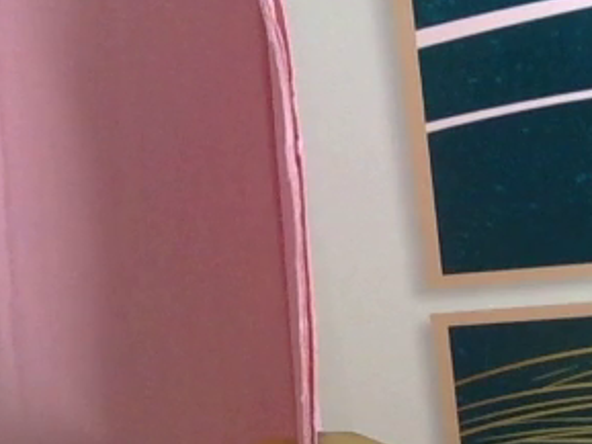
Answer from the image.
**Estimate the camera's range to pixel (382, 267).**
about 53 cm

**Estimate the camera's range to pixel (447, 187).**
about 50 cm

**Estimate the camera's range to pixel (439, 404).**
about 59 cm

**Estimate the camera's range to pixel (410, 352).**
about 57 cm

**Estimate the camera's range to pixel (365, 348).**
about 57 cm

